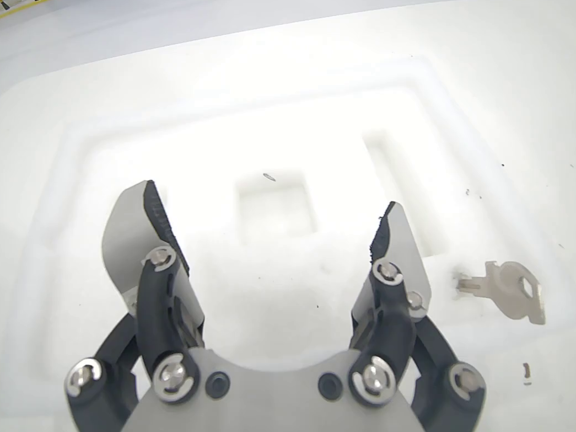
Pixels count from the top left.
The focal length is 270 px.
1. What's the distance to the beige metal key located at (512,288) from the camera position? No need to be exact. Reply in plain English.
11 centimeters.
